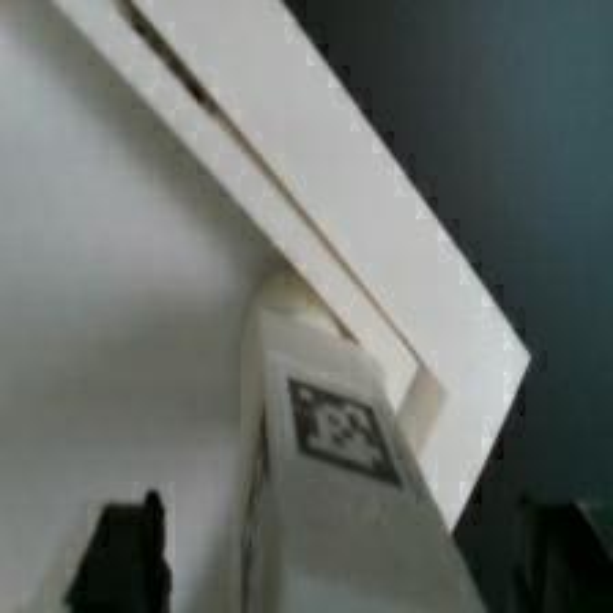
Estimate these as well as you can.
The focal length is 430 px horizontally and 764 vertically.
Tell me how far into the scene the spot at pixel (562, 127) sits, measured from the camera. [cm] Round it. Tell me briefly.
15 cm from the camera.
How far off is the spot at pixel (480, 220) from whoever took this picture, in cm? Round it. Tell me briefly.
Roughly 15 cm from the viewpoint.
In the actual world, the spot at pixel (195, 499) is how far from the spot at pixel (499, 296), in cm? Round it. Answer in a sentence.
That's roughly 11 cm.
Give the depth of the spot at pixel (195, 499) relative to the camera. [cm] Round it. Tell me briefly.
15 cm or so.
